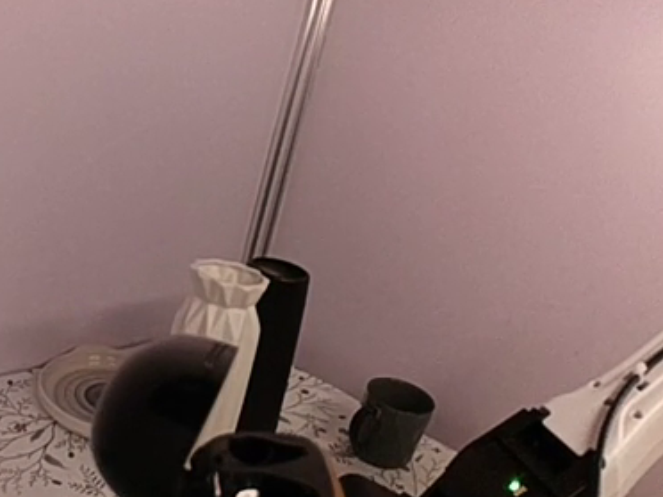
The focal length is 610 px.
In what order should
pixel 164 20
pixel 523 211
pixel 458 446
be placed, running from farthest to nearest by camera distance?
pixel 458 446 → pixel 523 211 → pixel 164 20

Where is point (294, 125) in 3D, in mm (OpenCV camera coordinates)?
(-57, -199, 971)

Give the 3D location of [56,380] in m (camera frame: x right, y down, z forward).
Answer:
(-0.327, 0.159, 0.662)

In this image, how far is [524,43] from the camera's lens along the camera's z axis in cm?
78.9

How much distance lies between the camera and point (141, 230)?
2.594 feet

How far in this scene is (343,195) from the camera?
37.35 inches

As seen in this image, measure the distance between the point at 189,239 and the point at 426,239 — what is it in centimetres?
34.9

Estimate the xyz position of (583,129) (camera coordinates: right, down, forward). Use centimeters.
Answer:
(34.0, -15.8, 76.0)

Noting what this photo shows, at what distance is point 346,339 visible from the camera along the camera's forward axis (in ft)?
3.145

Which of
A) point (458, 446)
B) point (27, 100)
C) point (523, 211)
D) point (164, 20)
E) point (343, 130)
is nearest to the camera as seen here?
point (27, 100)

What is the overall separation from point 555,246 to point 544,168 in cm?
10.6

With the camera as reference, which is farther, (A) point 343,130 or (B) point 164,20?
(A) point 343,130

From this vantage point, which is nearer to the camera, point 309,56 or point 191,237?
point 191,237

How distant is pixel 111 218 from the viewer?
737 mm

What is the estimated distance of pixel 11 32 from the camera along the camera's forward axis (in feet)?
1.733

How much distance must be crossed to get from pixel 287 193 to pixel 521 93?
1.350 feet

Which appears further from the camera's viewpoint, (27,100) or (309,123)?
(309,123)

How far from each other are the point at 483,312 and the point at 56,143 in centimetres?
60.6

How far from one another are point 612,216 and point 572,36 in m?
0.246

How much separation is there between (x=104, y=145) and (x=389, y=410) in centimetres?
46.6

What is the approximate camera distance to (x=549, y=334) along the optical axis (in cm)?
80.0

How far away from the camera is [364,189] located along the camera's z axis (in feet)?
3.046

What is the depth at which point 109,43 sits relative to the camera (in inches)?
25.21
